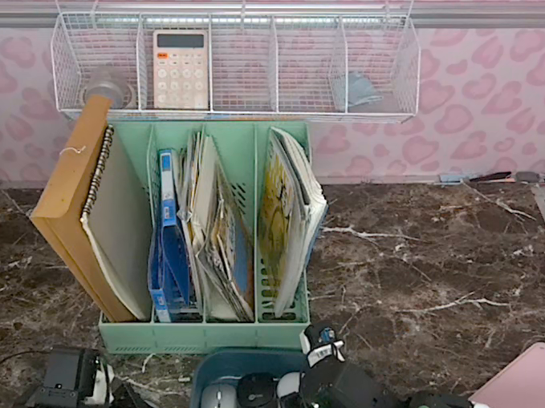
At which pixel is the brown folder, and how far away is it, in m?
(57, 215), 0.737 m
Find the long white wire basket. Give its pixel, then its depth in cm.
(214, 52), 100.5 cm
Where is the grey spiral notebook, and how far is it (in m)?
(118, 238), 0.858 m
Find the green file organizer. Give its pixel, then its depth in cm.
(232, 248), 93.7 cm
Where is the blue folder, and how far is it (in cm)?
(170, 272), 95.2 cm
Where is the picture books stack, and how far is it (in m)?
(209, 196), 0.899 m
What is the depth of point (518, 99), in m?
1.12
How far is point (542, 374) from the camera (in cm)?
93.8
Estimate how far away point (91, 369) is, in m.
0.74
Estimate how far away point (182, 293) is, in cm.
100.4
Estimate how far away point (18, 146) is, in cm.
120.0
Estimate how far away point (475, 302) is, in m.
1.05
